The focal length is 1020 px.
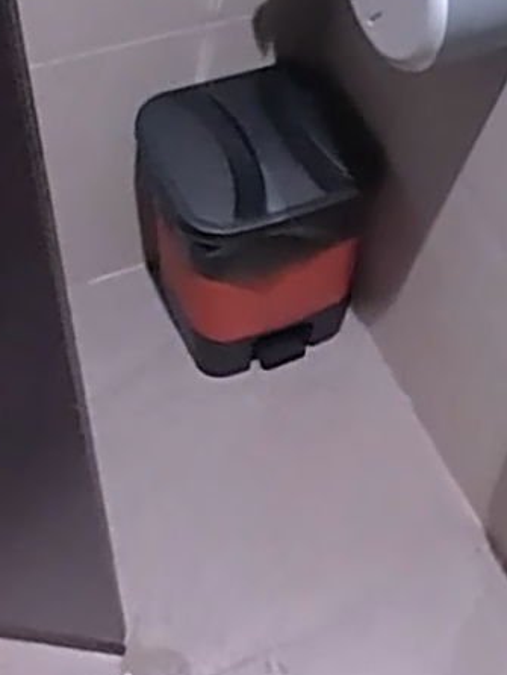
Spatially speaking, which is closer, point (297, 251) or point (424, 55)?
point (424, 55)

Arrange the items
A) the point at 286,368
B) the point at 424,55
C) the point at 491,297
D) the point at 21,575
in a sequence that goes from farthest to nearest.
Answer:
the point at 286,368 → the point at 491,297 → the point at 21,575 → the point at 424,55

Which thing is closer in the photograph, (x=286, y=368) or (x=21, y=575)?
(x=21, y=575)

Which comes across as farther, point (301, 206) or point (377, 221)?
point (377, 221)

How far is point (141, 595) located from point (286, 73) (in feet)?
2.173

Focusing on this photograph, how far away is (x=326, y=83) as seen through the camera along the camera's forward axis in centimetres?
128.2

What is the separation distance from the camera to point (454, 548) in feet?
4.181

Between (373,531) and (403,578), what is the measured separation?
6.9cm

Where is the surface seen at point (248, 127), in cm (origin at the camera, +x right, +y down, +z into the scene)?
(-0.5, -25.4, 122.4)

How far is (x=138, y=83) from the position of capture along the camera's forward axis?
1262 millimetres

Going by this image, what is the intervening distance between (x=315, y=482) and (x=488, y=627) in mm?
278

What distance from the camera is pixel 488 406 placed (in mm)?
1319

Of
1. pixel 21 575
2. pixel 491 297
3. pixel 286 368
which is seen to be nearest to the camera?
pixel 21 575

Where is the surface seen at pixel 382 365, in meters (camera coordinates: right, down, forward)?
(0.181, 0.037, 1.438)

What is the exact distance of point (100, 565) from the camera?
107.2cm

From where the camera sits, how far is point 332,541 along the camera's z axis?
4.274 ft

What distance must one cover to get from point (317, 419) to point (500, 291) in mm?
325

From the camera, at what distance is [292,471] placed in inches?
53.69

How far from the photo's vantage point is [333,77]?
4.162 ft

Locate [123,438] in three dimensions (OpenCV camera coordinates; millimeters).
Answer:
(-167, 127, 1393)

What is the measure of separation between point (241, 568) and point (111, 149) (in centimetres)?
55.3

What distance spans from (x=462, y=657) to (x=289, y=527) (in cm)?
25.9

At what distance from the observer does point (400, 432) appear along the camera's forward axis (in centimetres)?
137.2
